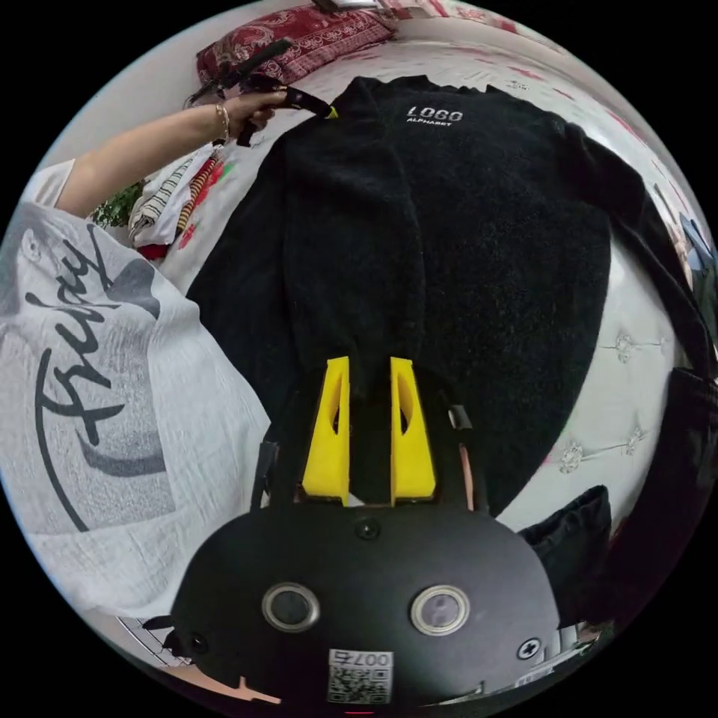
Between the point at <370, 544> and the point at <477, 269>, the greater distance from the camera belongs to the point at <477, 269>.
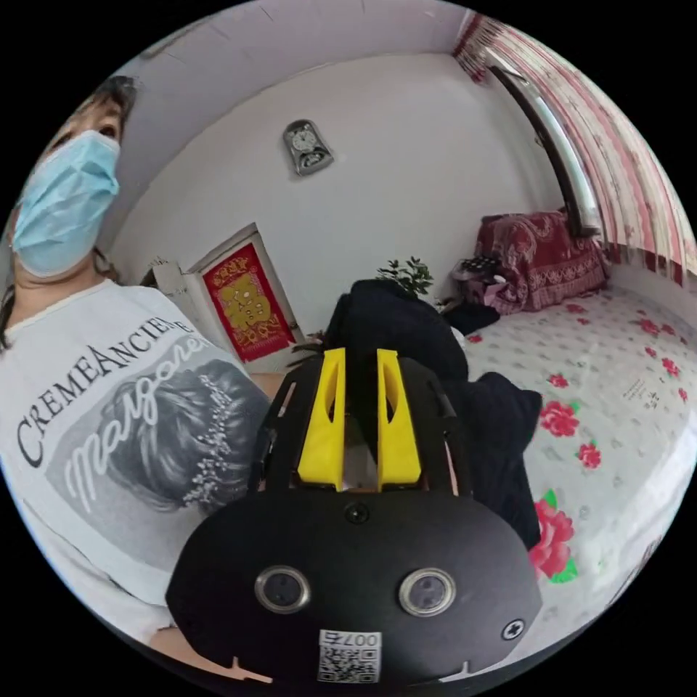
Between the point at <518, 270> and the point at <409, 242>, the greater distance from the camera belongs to the point at <409, 242>.
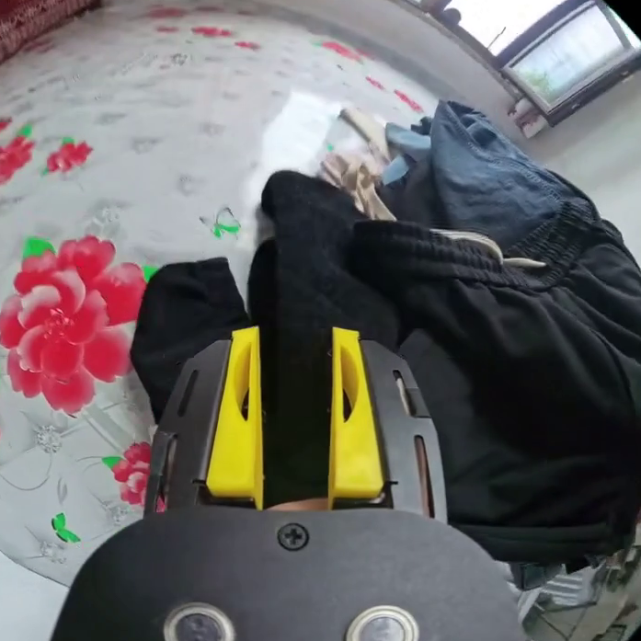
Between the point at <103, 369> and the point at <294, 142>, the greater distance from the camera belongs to the point at <294, 142>.
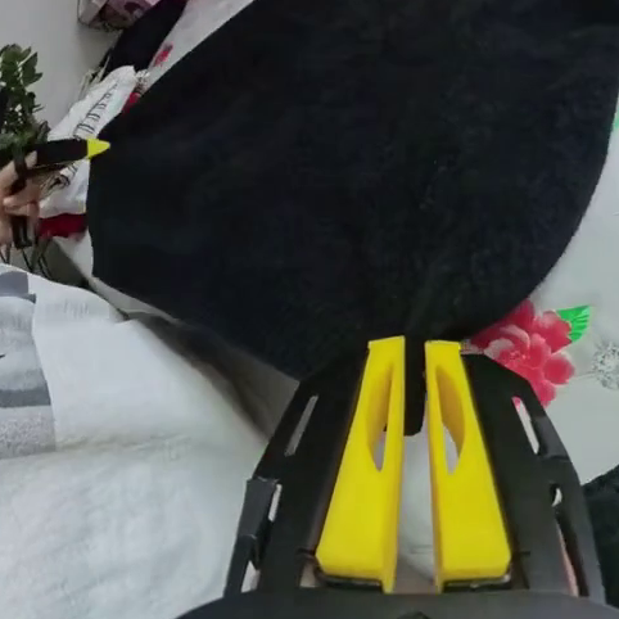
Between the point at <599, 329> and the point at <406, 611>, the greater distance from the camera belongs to the point at <599, 329>.
